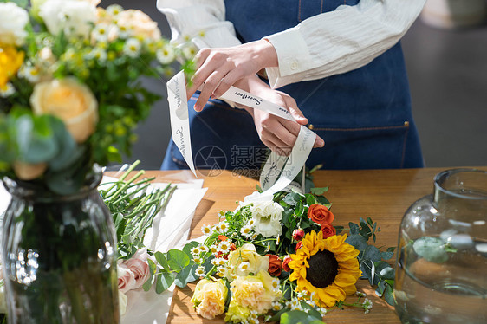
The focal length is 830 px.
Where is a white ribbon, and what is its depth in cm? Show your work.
Pixel: (275, 161)
Opposite edges: (167, 97), (302, 166)
Size in pixels = √((302 - 167)² + (166 - 97)²) = 152 px
Physical size ≈ 24.3 cm
Depth = focal length × physical size / size in pixels = 830 × 24.3 / 152 = 132.7 cm
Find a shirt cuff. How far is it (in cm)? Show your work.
Pixel: (290, 52)
Opposite edges: (283, 31), (297, 72)
Size in pixels = √((297 - 283)² + (72 - 31)²) = 43 px
Physical size ≈ 7.4 cm
Depth = focal length × physical size / size in pixels = 830 × 7.4 / 43 = 142.8 cm
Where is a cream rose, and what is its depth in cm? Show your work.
Pixel: (68, 105)
Opposite edges: (36, 84), (95, 125)
Size in pixels = √((95 - 36)² + (125 - 84)²) = 72 px
Physical size ≈ 7.4 cm
Depth = focal length × physical size / size in pixels = 830 × 7.4 / 72 = 85.3 cm
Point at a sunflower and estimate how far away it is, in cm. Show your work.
Pixel: (326, 268)
Opposite edges: (308, 233), (341, 300)
Size in pixels = √((341 - 308)² + (300 - 233)²) = 75 px
Physical size ≈ 10.0 cm
Depth = focal length × physical size / size in pixels = 830 × 10.0 / 75 = 110.7 cm
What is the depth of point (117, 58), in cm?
87.4
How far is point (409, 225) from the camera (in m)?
1.047
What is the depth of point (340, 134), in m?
1.541
